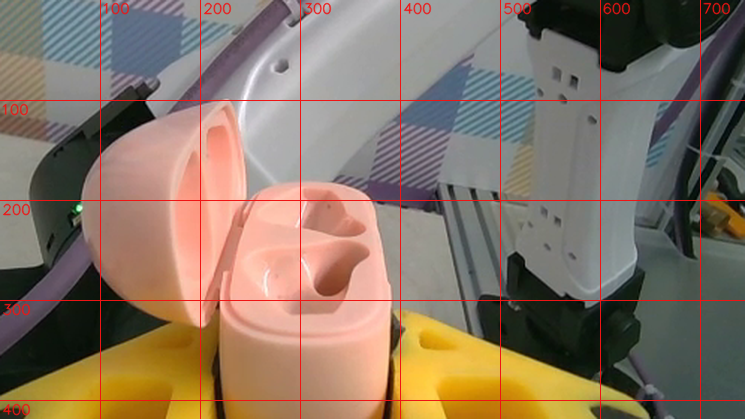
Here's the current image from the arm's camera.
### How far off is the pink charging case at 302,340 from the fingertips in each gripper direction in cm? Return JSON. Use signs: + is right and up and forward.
{"right_cm": -0.1, "up_cm": 2.6, "forward_cm": -2.3}

